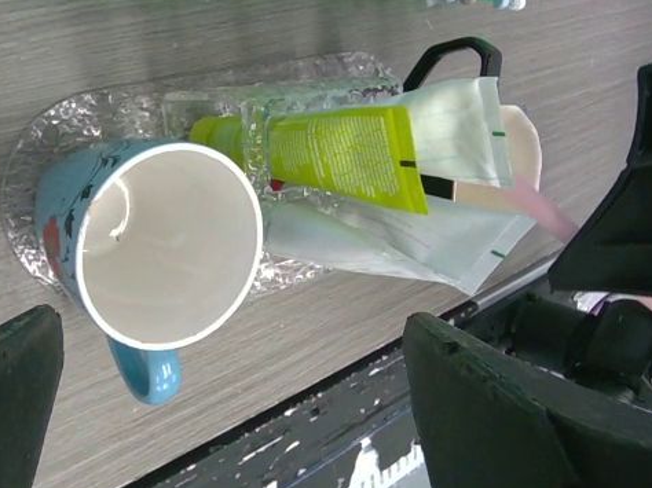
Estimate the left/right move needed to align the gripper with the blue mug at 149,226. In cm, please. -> Left by 4.4 cm.
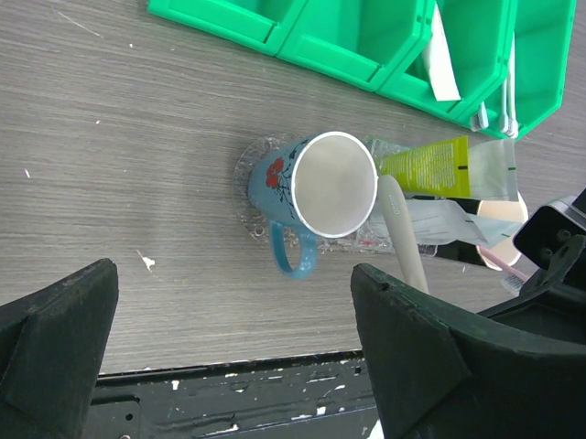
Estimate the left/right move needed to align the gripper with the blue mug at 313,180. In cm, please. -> Right by 7.3 cm.
